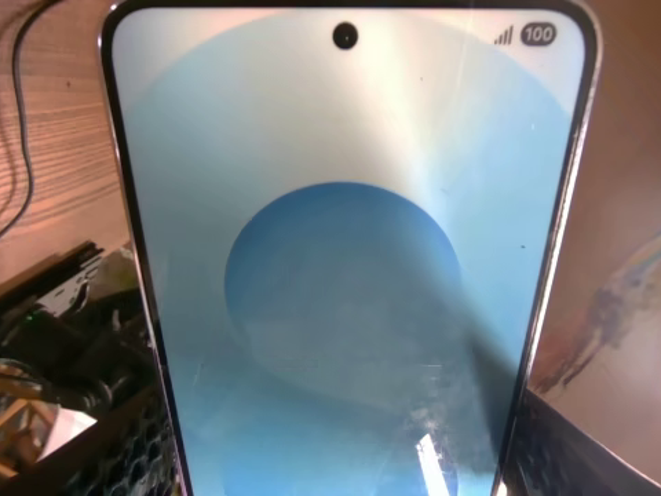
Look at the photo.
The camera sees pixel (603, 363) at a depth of 246.8 cm.
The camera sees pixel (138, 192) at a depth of 6.9 cm.
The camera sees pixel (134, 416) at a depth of 7.5 cm.
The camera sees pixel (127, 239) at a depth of 71.5 cm.
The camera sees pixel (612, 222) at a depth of 86.2 cm.
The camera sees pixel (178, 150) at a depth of 6.7 cm.
